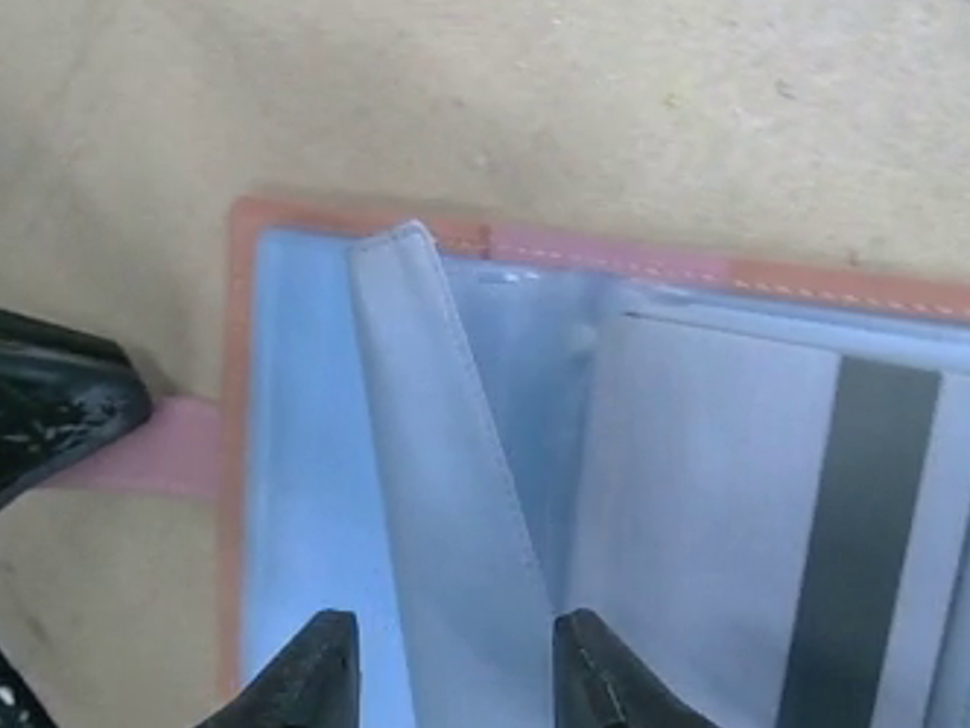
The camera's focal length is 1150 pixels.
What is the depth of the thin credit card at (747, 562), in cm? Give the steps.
True size ≈ 5.4 cm
Edge pixels: (576, 527), (950, 605)
Apparent size = √((950 − 576)² + (605 − 527)²) = 382 px
Distance = focal length × true size / apparent size = 1150 × 5.4 / 382 = 16.3 cm
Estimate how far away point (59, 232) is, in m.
0.253
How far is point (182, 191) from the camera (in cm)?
22.7
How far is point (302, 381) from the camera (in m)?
0.206
